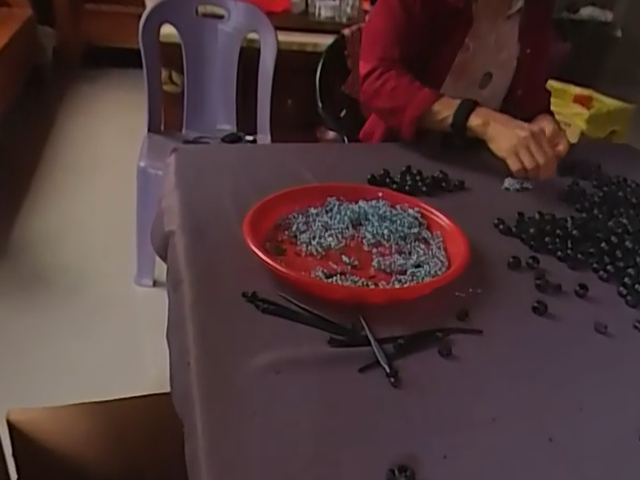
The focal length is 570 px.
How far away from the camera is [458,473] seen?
0.40m

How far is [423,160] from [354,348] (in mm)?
526

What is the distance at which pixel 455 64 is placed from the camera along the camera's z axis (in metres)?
1.09

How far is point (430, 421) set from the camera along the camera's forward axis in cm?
44.1

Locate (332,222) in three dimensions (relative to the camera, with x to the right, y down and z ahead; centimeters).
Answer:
(1.6, -2.2, 70.5)

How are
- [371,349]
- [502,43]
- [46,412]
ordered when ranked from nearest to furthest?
1. [371,349]
2. [46,412]
3. [502,43]

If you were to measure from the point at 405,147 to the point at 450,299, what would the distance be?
46.9 cm

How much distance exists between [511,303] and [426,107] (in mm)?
465

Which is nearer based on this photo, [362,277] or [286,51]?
[362,277]

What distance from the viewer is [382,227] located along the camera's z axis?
70.4 centimetres

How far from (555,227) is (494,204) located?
0.16 metres

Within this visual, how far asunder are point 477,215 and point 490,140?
12.2 cm

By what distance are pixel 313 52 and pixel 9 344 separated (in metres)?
1.47

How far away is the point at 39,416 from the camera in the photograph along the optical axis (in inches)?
28.12

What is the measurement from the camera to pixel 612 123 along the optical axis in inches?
72.18

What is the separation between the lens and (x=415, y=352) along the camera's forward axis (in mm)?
515

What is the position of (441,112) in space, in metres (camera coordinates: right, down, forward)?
(0.200, -0.211, 0.927)

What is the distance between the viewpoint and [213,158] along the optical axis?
98.3cm

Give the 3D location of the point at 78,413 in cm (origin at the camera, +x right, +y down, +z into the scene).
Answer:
(-30.3, 21.9, 73.8)

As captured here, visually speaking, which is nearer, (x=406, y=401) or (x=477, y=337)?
(x=406, y=401)

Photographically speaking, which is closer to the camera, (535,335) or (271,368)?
(271,368)

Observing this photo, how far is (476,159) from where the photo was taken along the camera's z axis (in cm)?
94.9

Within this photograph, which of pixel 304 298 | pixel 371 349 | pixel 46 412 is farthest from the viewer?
pixel 46 412
